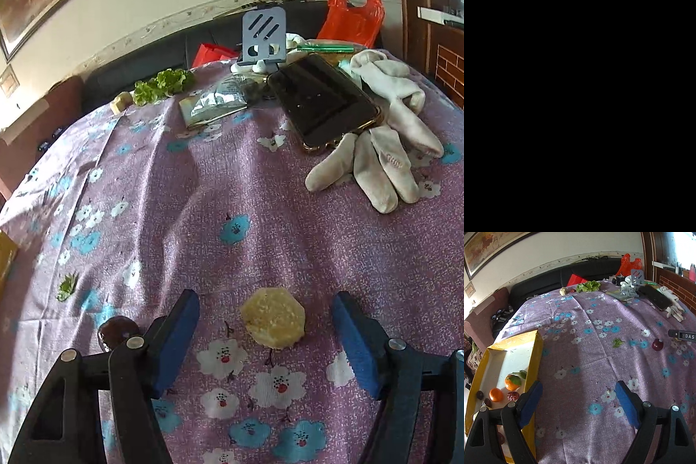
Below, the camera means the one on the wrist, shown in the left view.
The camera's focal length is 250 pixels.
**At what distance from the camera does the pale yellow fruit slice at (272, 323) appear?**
10.7 centimetres

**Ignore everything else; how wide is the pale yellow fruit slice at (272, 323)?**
2.8 centimetres

